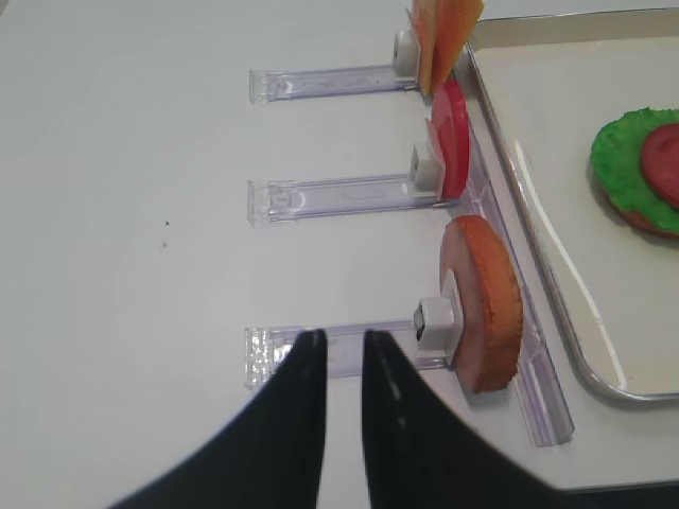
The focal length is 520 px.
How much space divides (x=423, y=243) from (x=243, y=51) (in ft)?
0.866

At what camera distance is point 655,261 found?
331 millimetres

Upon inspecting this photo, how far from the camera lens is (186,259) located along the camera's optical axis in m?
0.361

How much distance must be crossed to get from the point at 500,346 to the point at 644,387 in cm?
11.3

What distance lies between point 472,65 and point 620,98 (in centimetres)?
11.8

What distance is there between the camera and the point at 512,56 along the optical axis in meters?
0.450

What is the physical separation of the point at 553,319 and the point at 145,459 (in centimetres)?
24.8

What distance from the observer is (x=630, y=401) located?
0.931 ft

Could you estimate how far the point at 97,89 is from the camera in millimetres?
466

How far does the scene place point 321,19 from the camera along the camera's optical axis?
50.7cm

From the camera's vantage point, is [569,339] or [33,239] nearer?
[569,339]

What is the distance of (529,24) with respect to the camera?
0.449 m

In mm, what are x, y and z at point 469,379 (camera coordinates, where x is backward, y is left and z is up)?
(-272, -67, -77)

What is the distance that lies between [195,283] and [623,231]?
0.286 meters

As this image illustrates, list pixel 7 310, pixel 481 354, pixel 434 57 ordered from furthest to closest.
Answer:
pixel 434 57
pixel 7 310
pixel 481 354

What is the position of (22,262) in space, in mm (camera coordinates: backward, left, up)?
(-368, 223, -22)

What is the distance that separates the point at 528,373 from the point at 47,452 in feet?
0.902

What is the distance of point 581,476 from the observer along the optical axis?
267mm

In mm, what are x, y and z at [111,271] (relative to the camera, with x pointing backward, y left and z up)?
(-359, 157, -28)

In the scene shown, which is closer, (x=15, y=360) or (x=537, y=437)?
(x=537, y=437)

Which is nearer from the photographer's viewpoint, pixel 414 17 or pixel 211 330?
pixel 211 330

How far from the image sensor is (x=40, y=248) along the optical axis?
1.228 ft

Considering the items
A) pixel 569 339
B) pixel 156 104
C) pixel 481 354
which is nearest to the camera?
pixel 481 354
